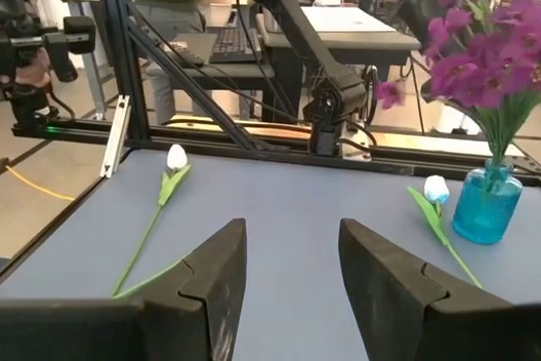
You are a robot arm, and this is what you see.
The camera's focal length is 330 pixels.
After going 400 millimetres forward, am I still short of the blue vase?
no

How far would the fingers have to move in a straight line to touch the green stem seen at (159, 208), in mm? Just the number.
418

How far to the left or right of where the gripper is pointing is the blue vase, in mm?
285 right

